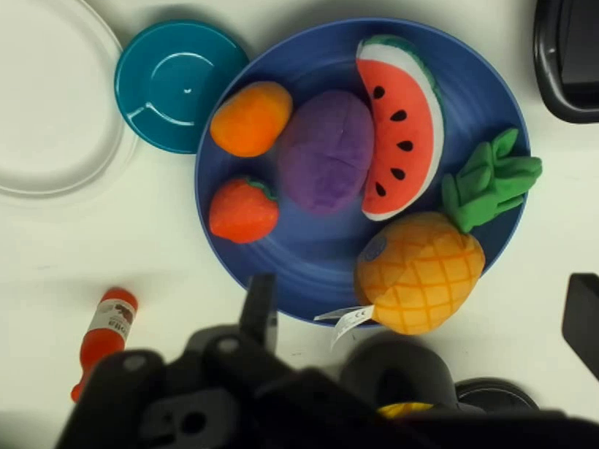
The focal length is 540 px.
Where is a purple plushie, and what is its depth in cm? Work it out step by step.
Location: (324, 152)
Edges: (303, 208), (346, 91)
Size in the image = √((346 - 303)² + (208 - 91)²) = 125 px
Physical size ≈ 8.5 cm
Depth = focal length × physical size / size in the image = 540 × 8.5 / 125 = 36.7 cm
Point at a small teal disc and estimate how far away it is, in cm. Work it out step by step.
Location: (173, 87)
Edges: (139, 136), (204, 23)
Size in the image = √((204 - 139)² + (136 - 23)²) = 130 px
Physical size ≈ 9.4 cm
Depth = focal length × physical size / size in the image = 540 × 9.4 / 130 = 39.0 cm
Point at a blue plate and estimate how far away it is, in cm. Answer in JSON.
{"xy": [313, 263], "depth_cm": 46.7}
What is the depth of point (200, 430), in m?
0.116
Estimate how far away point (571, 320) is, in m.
0.156
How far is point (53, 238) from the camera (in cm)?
45.3
